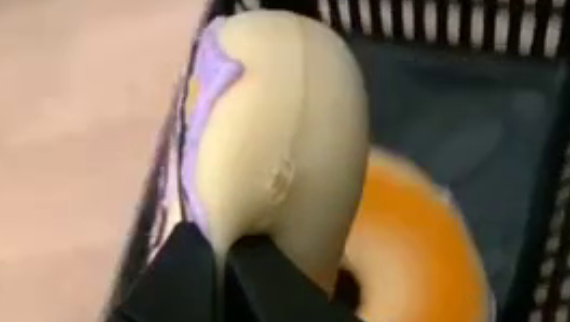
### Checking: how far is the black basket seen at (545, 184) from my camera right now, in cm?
About 22 cm.

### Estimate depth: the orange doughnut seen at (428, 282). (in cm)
Depth: 20 cm.

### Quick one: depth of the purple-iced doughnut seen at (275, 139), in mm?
Roughly 104 mm from the viewpoint.

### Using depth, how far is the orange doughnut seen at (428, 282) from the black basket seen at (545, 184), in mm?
Somewhere around 51 mm.

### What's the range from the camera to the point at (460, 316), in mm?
198 mm, roughly.

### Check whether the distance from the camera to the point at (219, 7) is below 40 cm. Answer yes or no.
Yes.

